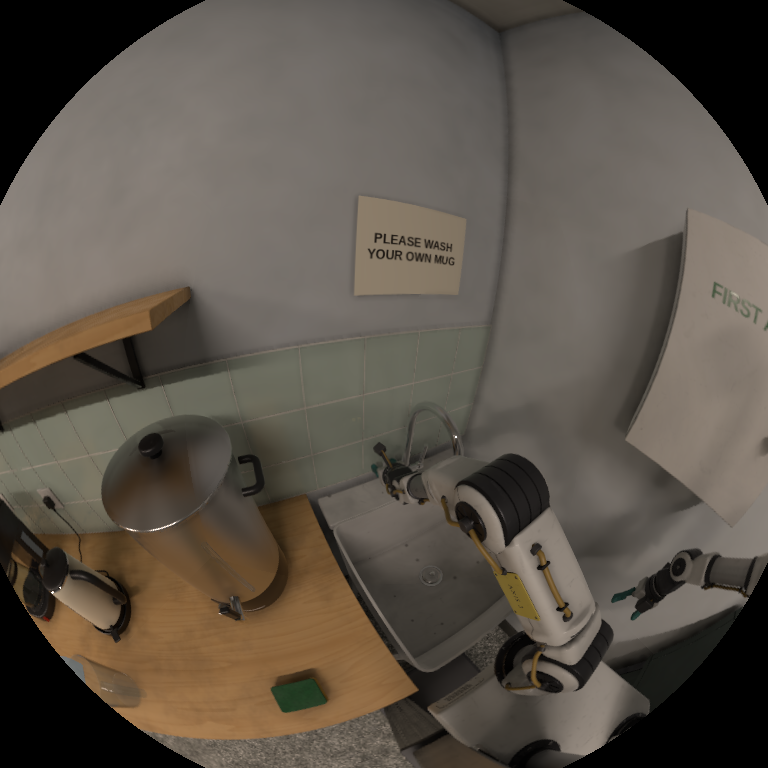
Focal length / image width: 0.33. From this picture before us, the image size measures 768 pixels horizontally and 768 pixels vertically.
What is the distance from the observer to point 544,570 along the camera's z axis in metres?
0.161

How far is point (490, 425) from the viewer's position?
85.0 cm

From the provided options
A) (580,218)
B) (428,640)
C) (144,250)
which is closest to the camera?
(144,250)

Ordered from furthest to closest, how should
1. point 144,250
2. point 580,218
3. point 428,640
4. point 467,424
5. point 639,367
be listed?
point 467,424 → point 428,640 → point 580,218 → point 639,367 → point 144,250

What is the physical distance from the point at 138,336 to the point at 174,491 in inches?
12.31

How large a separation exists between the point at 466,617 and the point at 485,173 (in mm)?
1398

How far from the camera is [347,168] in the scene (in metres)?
0.364

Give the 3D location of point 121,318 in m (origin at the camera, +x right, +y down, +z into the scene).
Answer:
(-0.263, -0.066, 0.152)

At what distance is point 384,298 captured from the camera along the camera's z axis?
54.4cm

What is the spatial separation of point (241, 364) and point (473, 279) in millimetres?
622

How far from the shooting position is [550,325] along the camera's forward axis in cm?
58.1

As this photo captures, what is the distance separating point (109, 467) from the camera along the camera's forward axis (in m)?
0.204

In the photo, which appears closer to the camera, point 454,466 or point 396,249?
point 454,466

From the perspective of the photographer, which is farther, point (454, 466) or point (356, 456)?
point (356, 456)

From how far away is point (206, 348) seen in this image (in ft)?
1.303

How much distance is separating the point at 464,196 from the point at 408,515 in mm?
996

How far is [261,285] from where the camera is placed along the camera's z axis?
40.4cm

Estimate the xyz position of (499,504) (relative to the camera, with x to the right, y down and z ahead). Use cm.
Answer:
(10.4, 10.8, 19.6)

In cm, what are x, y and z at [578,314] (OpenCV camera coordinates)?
(49.3, -17.6, 49.9)

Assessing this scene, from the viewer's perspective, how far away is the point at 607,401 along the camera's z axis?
1.525 ft

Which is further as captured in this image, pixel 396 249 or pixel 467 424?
pixel 467 424

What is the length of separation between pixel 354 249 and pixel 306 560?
71.4 centimetres

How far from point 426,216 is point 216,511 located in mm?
664
